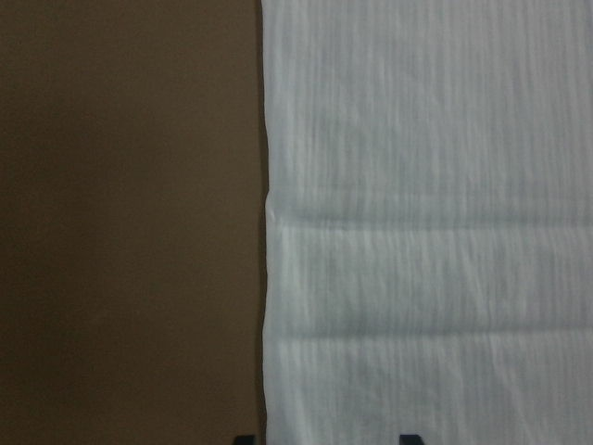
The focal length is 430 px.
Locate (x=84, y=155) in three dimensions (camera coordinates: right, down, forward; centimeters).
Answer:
(-8.5, -2.8, 17.2)

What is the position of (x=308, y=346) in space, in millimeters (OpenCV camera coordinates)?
(4, 47, 166)

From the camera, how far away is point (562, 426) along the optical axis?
0.167 m

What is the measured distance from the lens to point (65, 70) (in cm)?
17.7

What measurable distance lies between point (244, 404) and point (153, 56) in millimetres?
145

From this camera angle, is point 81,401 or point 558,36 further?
point 558,36

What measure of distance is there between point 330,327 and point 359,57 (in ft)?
0.371

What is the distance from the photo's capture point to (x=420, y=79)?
0.184 metres

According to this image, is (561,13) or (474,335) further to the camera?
(561,13)

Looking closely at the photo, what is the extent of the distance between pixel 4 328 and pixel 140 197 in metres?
0.070

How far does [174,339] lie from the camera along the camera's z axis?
0.164 metres

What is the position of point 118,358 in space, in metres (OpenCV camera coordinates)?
(-0.067, 0.050, 0.162)

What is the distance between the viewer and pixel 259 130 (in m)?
0.178

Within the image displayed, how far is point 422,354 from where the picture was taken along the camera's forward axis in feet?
0.550

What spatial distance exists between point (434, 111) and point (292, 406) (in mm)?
132

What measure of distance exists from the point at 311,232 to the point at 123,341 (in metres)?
0.083

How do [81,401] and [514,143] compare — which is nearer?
[81,401]

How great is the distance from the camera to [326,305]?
0.168m

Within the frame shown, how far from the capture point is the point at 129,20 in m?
0.181

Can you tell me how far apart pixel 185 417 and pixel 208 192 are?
8.6 cm

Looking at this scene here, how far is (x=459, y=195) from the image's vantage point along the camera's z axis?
17.7 cm
